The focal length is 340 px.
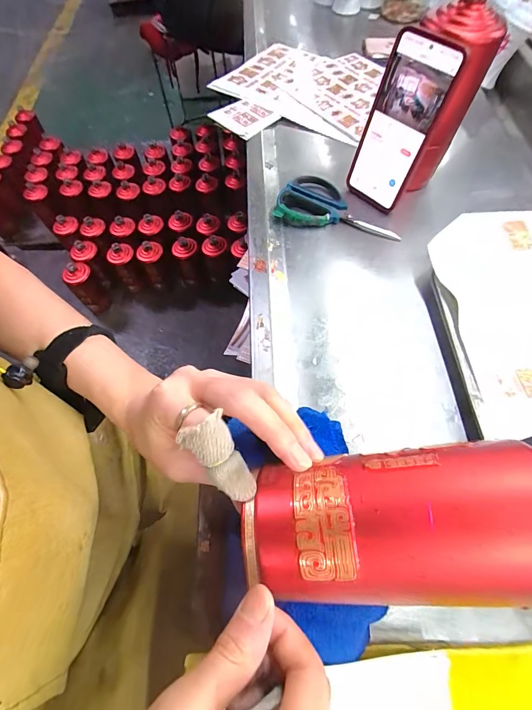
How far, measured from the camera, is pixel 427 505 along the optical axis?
0.185 meters

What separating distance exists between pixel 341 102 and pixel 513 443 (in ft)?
2.062

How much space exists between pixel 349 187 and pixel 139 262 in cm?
73.6

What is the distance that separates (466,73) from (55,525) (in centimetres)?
52.3

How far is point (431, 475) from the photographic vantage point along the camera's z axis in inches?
7.43

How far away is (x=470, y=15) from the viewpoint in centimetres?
36.0

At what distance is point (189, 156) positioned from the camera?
1.252 meters

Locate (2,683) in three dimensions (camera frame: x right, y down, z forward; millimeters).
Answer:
(-108, 134, 135)

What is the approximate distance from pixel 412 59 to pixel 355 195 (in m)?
0.150

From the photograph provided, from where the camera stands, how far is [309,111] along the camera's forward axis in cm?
58.6

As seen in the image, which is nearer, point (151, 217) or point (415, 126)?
point (415, 126)

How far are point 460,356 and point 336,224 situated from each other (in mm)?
228

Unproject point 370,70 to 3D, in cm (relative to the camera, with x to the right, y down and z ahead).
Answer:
(19.8, -53.9, 65.9)

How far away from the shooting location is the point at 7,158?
4.293 ft

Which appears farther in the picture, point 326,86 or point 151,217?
point 151,217

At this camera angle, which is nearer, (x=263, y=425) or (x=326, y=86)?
(x=263, y=425)

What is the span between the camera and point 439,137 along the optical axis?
0.418 m

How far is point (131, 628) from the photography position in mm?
312

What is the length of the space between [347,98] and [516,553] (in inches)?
27.44

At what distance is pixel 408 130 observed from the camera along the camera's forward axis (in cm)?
40.2

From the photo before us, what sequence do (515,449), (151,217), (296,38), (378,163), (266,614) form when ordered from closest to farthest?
(266,614) → (515,449) → (378,163) → (296,38) → (151,217)

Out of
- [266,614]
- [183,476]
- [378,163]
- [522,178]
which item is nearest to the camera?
[266,614]

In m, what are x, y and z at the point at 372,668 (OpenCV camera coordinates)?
(0.069, 0.205, 0.222)
